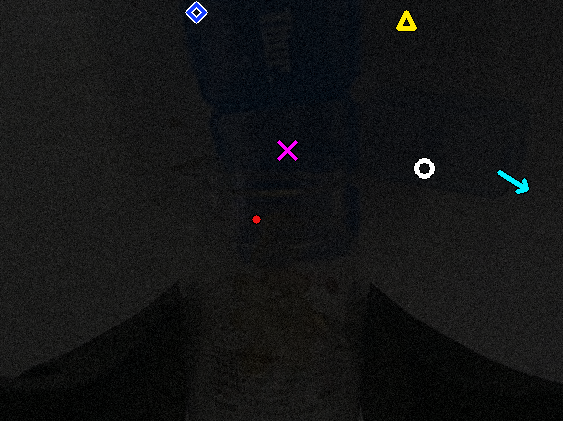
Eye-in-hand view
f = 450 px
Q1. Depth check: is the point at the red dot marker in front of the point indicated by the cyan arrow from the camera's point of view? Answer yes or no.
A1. Yes.

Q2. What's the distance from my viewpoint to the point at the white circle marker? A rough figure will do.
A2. It's roughly 119 millimetres from the lens.

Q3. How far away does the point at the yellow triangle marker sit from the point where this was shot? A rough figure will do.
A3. The depth is 123 millimetres.

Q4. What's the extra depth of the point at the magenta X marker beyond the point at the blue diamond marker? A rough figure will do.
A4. Looks like 24 millimetres.

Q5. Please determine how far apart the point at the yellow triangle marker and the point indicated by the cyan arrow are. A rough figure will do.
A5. 85 millimetres or so.

